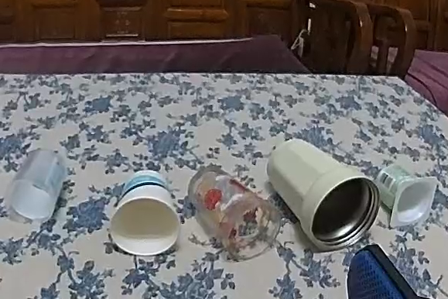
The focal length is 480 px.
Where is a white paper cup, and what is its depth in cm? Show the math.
Position in the image: (144, 223)
Edge pixels: (113, 213), (177, 213)
Size in the image = 177 - 113 = 64 px
Physical size: about 6.4 cm
Depth = focal length * physical size / size in the image = 480 * 6.4 / 64 = 48.0 cm
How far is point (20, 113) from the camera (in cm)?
78.3
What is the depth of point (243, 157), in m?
0.670
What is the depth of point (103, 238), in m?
0.507
